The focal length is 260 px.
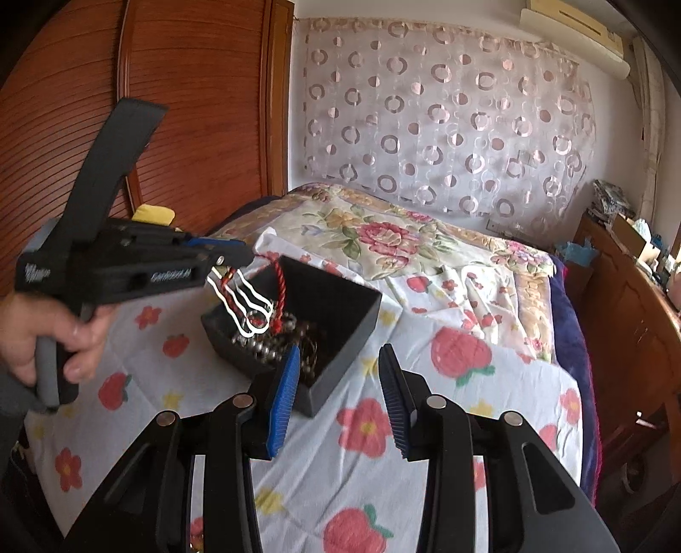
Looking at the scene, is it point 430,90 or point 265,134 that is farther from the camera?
point 430,90

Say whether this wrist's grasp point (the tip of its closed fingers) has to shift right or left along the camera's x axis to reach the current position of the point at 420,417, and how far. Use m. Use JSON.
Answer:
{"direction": "right", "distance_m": 0.025}

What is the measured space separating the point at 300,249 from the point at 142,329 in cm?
56.5

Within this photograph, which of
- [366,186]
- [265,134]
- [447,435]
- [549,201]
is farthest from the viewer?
[366,186]

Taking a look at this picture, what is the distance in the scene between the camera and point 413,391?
87mm

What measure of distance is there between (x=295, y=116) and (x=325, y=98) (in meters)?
0.333

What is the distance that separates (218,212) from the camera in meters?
1.044

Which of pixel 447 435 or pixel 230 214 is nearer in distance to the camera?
pixel 447 435

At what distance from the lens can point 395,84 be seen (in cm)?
143.9

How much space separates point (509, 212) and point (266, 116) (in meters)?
1.720

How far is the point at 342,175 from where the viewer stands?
2.048 m

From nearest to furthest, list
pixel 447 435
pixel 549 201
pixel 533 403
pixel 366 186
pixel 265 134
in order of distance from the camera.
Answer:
pixel 447 435
pixel 533 403
pixel 265 134
pixel 549 201
pixel 366 186

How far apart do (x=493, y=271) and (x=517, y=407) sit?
834 millimetres

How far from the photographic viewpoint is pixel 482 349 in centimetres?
27.2

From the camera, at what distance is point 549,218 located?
4.631 feet

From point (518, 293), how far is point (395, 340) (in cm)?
78.0

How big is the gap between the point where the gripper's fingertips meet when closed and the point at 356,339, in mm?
102

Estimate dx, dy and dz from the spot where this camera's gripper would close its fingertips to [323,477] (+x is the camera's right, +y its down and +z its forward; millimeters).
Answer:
(-14, 114, 38)

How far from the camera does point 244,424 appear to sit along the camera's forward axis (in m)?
0.067

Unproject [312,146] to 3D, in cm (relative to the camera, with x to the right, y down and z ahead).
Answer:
(-22.7, -119.2, 199.5)

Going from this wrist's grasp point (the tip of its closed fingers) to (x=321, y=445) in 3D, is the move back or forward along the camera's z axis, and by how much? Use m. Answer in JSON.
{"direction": "forward", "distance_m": 0.061}

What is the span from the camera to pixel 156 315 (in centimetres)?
28.8

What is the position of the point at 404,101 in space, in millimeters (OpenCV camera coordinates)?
(470, -1327, 1495)

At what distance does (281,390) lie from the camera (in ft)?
0.272

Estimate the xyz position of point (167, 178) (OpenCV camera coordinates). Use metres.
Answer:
(-0.621, -0.392, 0.742)

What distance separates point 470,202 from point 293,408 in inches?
77.48

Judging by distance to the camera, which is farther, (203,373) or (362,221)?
(362,221)
